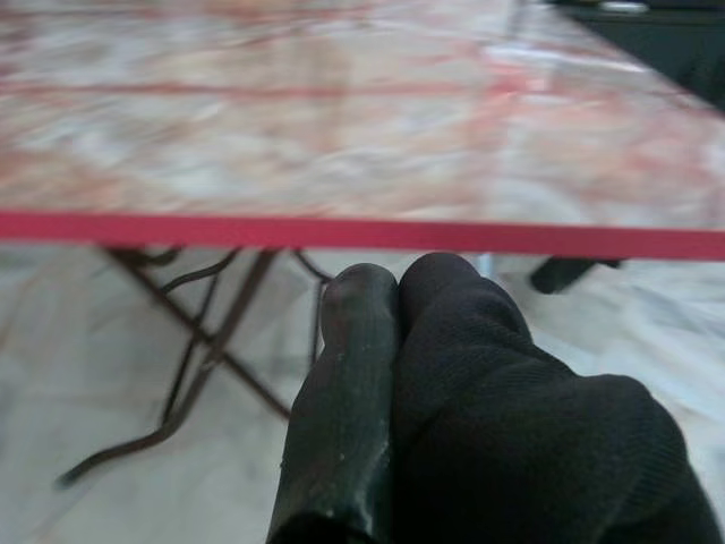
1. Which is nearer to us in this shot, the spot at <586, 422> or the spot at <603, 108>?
spot at <586, 422>
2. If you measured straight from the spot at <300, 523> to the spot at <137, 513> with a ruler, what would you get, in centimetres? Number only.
88.7
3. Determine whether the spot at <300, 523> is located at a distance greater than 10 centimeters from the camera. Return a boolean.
false
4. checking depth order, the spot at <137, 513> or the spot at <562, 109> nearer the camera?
spot at <562, 109>
